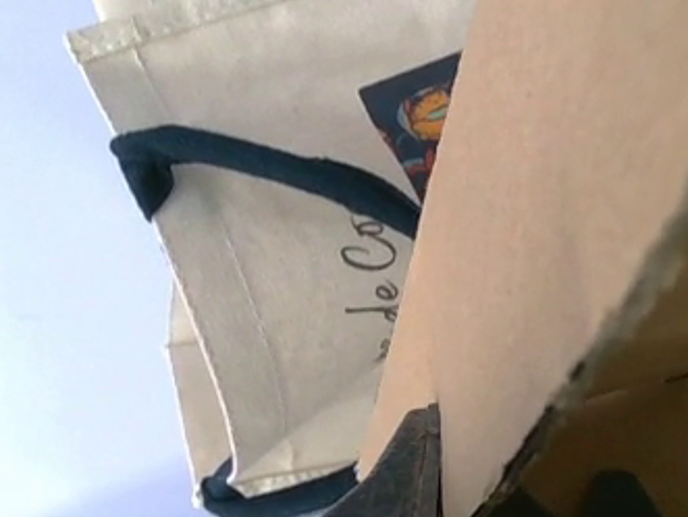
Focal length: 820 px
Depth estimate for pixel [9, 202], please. approximately 63.7 centimetres
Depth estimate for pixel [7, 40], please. approximately 56.0 centimetres
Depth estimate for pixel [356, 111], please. approximately 35.9 centimetres
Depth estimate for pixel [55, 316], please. approximately 71.6 centimetres
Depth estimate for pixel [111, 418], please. approximately 81.3 centimetres
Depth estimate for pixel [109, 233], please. approximately 66.9 centimetres
